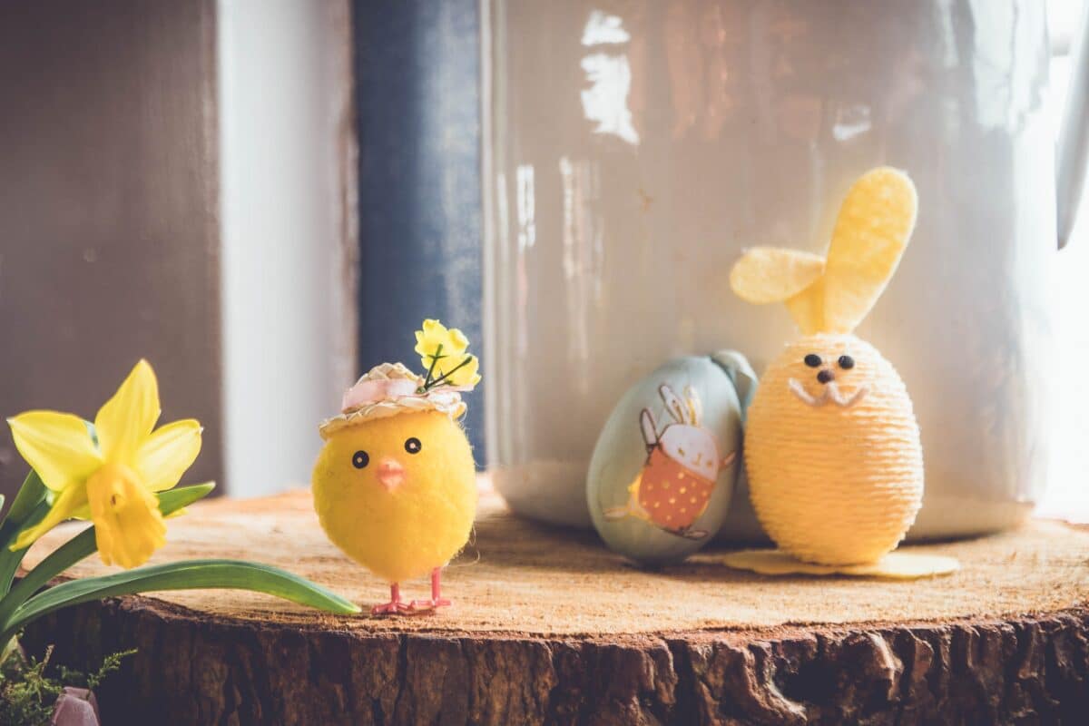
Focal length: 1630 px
Prompt: Okay, the point at (656, 96) versus the daffodil trumpet center: which one's closer to the camera?
Response: the daffodil trumpet center

Prompt: Okay, the toy chick's straw hat versus the bunny's yellow felt ear at (866, 245): which one's closer to the camera?
Response: the toy chick's straw hat

Prompt: Okay, the point at (522, 442) versus the teal easter egg at (671, 457): which one's closer to the camera?
Response: the teal easter egg at (671, 457)

Prompt: Calculate the distance from the point at (1021, 8) to the daffodil trumpet center at (124, 516).
Response: 31.7 centimetres

Prompt: Is the point at (612, 40) less than 82 centimetres away from where the picture was taken? Answer yes or no.
Response: yes

